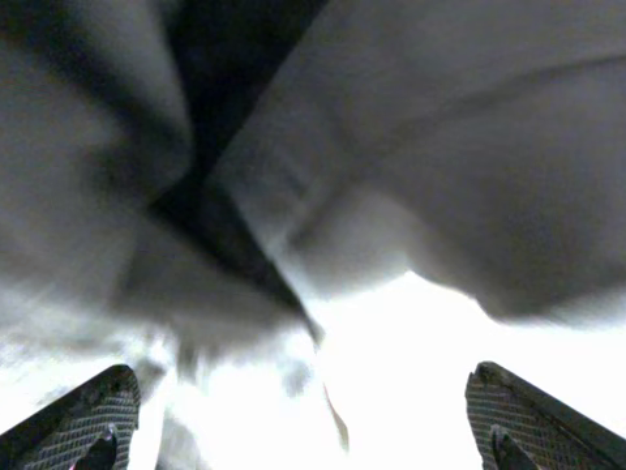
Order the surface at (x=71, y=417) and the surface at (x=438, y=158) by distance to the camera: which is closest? surface at (x=71, y=417)
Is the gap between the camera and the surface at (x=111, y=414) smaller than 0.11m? yes
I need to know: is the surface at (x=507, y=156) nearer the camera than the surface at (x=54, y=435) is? no
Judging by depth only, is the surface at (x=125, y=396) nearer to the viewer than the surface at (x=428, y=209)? yes
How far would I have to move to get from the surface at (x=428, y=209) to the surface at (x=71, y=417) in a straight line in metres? 0.088
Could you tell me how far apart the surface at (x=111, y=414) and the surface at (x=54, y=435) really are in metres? 0.018
